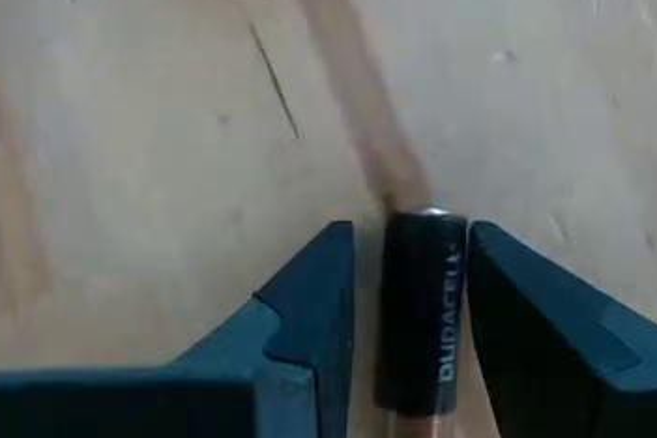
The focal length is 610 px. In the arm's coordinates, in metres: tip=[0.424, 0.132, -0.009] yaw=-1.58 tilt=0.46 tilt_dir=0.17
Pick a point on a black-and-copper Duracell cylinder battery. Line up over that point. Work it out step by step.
Black-and-copper Duracell cylinder battery: at (427, 233)
Where the gripper would land: (426, 248)
Gap right in the image ≈ 0.001 m
Gap up in the image ≈ 0.003 m
Image right, in the arm's axes = (cos(yaw), sin(yaw)) = (cos(-1.58), sin(-1.58)) = (-0.009, -1.000)
Image up, in the arm's axes = (-sin(yaw), cos(yaw)) = (1.000, -0.009)
Move = gap right × image right + gap up × image up = 0.001 × (-0.009, -1.000) + 0.003 × (1.000, -0.009) = (0.003, -0.001) m
Goal = tip + move = (0.424, 0.132) + (0.003, -0.001) = (0.427, 0.131) m
Distance to move = √(0.003² + (-0.001)²) = 0.003 m
Lined up before moving (within 0.02 m)? 0.003 < 0.02, so yes
